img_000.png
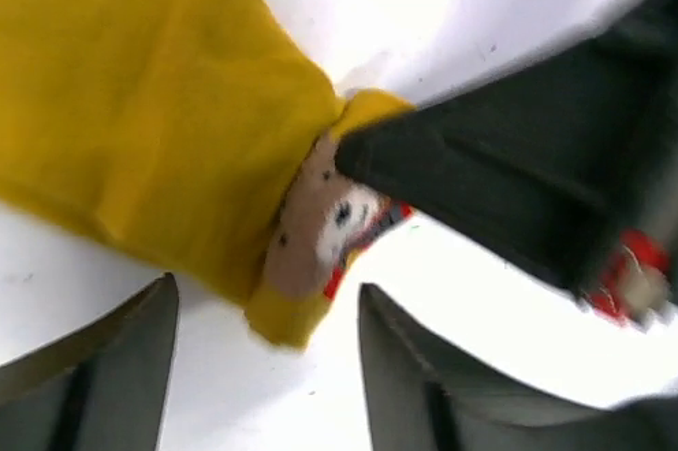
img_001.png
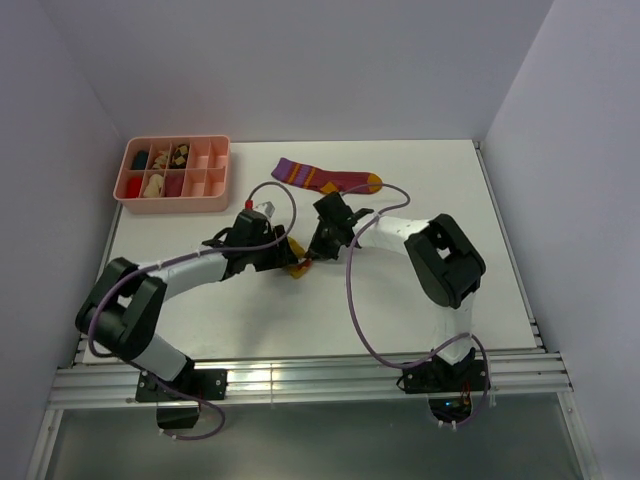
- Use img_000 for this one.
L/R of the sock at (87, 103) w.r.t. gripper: Left.
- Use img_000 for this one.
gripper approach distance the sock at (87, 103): 34 mm.
